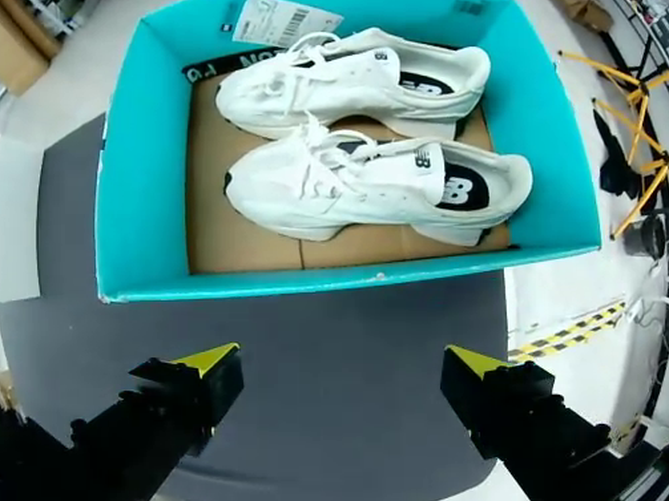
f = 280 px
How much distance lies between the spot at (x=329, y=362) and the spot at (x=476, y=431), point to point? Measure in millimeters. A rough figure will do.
252mm
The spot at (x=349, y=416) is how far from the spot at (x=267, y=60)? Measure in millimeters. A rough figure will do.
~416mm
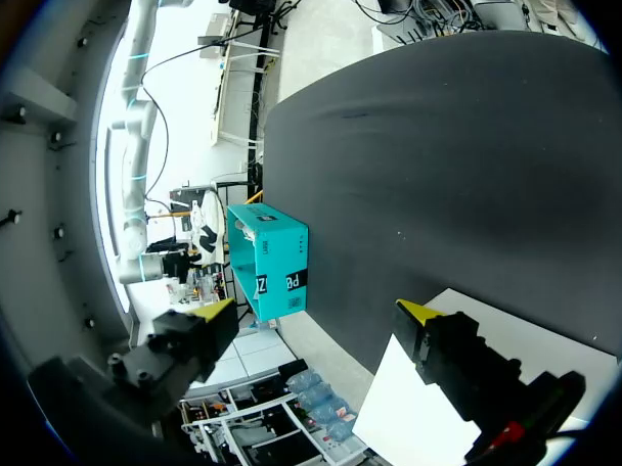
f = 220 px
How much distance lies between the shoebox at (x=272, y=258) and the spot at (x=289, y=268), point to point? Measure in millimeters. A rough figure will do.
63mm
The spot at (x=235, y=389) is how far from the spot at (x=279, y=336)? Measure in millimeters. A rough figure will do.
~1189mm
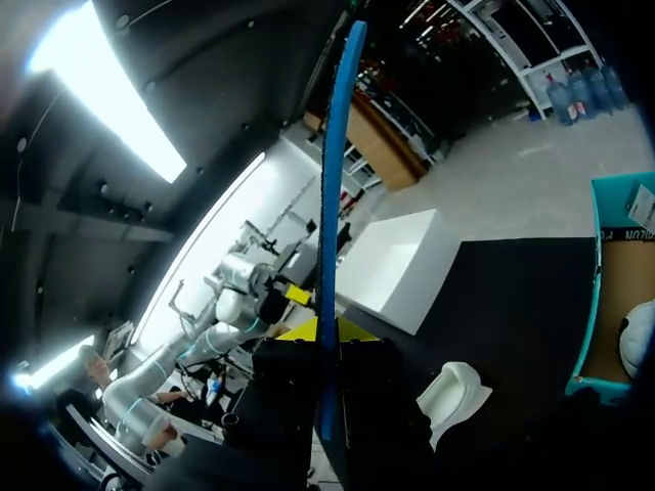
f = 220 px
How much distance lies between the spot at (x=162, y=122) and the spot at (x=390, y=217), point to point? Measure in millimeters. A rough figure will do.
3716mm
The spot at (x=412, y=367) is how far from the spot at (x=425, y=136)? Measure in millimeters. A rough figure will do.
~3463mm
